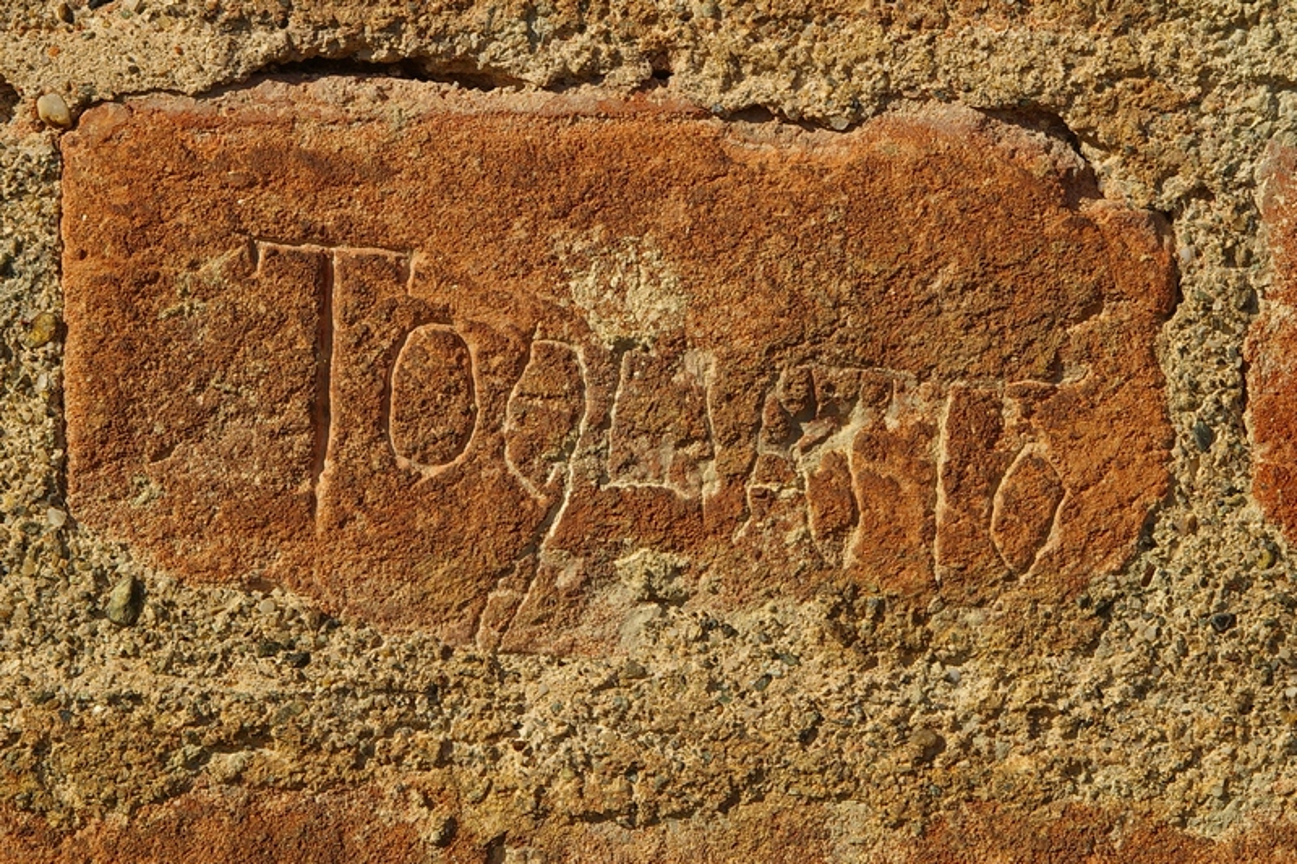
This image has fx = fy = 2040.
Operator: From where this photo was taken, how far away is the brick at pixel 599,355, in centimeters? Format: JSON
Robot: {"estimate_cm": 24.3}
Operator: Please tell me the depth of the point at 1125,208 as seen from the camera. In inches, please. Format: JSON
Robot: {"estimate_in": 9.7}
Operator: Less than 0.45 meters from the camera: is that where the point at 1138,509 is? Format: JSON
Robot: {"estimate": true}
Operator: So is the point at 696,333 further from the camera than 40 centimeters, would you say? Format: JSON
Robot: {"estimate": false}
